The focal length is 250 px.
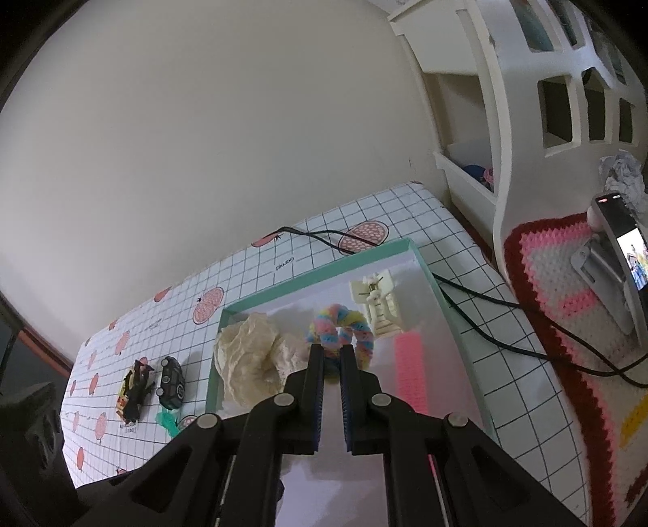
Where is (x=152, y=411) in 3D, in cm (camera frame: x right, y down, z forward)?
(-25.5, 18.2, 26.0)

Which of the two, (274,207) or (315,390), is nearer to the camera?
(315,390)

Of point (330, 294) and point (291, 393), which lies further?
point (330, 294)

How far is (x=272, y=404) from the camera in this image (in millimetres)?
74

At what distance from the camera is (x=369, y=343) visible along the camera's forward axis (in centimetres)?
13.0

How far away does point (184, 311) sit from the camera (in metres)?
0.383

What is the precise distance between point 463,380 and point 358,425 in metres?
0.124

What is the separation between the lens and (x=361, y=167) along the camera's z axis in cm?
42.2

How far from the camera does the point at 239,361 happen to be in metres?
0.204

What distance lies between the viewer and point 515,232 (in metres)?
0.188

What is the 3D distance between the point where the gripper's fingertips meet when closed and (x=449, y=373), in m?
0.099

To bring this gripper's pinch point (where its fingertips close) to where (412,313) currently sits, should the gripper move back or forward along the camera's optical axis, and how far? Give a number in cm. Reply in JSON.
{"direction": "forward", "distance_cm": 7.9}

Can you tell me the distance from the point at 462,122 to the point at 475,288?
0.370 m

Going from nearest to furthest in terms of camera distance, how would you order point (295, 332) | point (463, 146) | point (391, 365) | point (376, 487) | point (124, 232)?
point (376, 487) → point (391, 365) → point (295, 332) → point (463, 146) → point (124, 232)

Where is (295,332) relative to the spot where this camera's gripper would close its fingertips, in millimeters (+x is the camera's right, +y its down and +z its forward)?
(-36, 11, 122)

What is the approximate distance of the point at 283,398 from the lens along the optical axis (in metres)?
0.078

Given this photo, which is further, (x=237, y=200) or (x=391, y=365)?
(x=237, y=200)

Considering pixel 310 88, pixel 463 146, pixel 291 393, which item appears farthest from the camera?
pixel 463 146

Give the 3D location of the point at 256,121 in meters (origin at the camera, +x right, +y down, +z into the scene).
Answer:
(-0.123, -0.280, 0.343)

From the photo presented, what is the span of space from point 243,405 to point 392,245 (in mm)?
201

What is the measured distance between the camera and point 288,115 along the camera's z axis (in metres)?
0.344

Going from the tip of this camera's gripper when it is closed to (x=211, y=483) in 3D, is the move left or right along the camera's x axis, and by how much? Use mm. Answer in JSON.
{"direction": "left", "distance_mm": 33}

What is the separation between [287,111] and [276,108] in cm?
1.9

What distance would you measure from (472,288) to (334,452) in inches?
7.40

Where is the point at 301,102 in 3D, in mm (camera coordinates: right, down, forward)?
(-44, -302, 330)

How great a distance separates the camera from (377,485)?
0.132 metres

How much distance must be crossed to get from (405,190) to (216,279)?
0.344 meters
